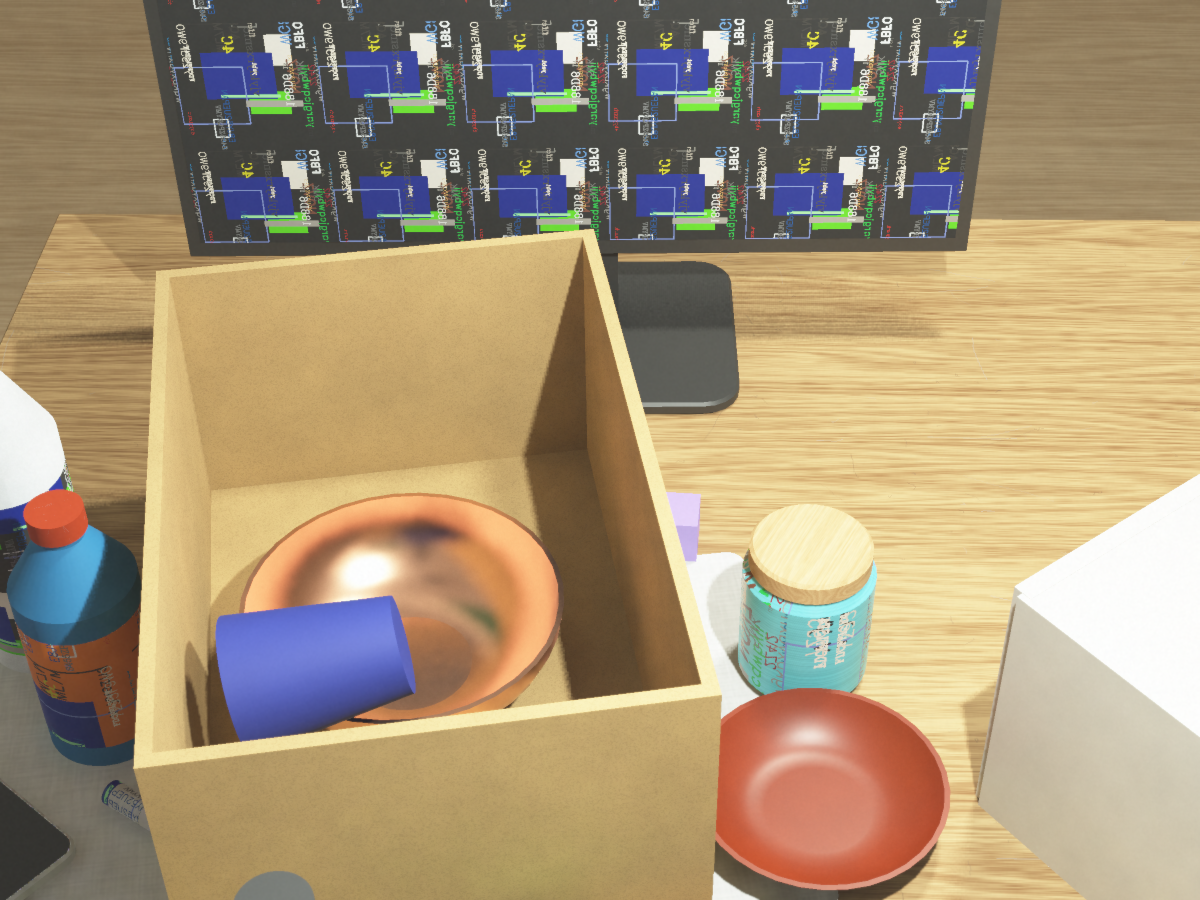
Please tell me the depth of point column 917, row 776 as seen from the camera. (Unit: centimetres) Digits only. 99.4
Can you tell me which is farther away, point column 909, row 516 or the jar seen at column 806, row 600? point column 909, row 516
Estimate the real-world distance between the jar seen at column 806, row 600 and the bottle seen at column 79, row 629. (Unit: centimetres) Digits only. 38.1
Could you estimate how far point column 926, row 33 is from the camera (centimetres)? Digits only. 115.5
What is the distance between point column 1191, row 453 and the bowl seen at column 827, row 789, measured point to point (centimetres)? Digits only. 38.7
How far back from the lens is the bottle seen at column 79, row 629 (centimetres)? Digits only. 95.6
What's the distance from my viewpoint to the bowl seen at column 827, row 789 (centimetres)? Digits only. 100.1
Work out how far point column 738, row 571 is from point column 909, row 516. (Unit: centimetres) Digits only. 12.2
